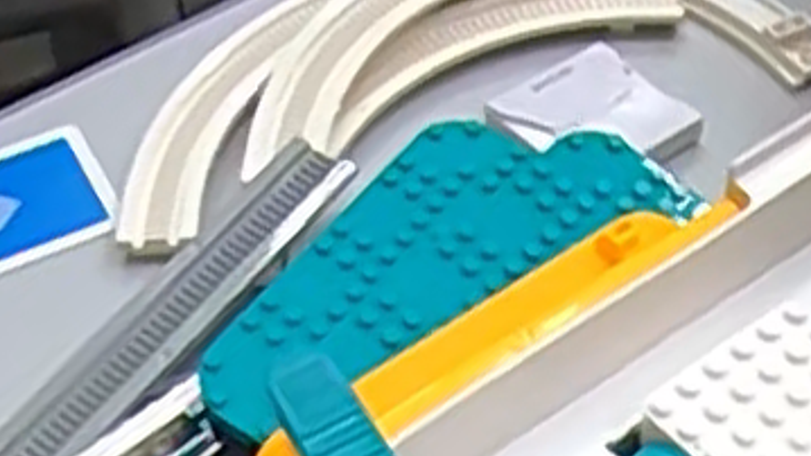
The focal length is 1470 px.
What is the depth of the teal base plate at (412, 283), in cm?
40.2
